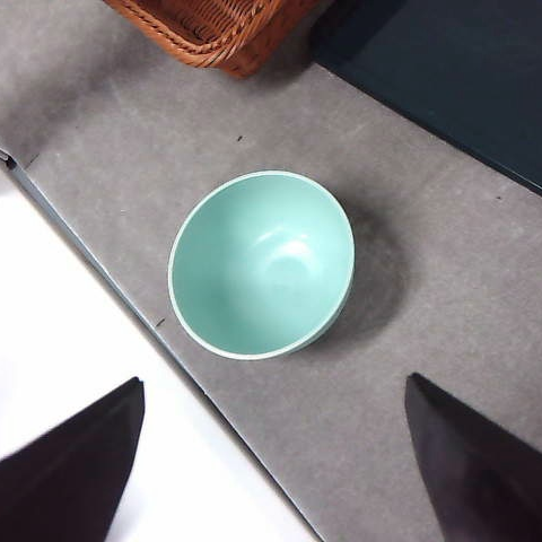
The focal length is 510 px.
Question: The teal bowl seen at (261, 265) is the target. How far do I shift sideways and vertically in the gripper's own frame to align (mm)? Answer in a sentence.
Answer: To center the teal bowl seen at (261, 265) on the tool axis, the gripper moves 10 mm left and 56 mm down.

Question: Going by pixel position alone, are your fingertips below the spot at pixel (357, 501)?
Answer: No.

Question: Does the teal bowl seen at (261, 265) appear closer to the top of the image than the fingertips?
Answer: Yes.

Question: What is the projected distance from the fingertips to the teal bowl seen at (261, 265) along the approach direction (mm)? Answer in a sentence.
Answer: The forward offset of the teal bowl seen at (261, 265) from the gripper's fingertips along the tool axis is 232 mm.

